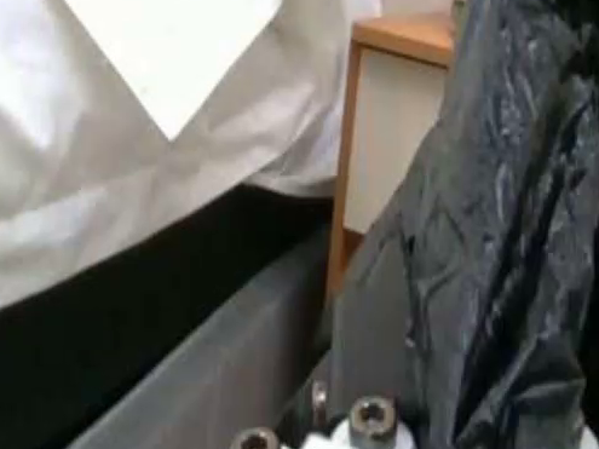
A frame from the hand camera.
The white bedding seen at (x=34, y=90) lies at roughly 0.320 m from the camera.
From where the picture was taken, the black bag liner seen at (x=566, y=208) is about 0.107 m away.
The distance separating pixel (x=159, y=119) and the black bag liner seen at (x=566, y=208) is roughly 0.263 m.
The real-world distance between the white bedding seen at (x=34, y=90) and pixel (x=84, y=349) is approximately 0.217 m.
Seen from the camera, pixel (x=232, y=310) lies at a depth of 0.686 m.
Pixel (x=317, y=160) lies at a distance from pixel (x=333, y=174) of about 0.029 m.
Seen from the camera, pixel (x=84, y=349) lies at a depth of 0.492 m.
